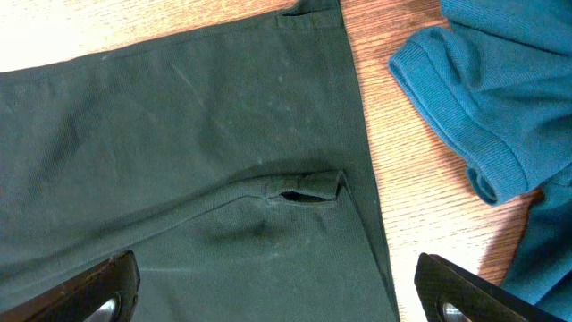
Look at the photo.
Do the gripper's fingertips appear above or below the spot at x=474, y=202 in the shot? Below.
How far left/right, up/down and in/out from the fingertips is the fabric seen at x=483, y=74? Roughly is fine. 12 centimetres to the right, 5 centimetres up, 11 centimetres forward.
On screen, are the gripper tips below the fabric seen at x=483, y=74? Yes.
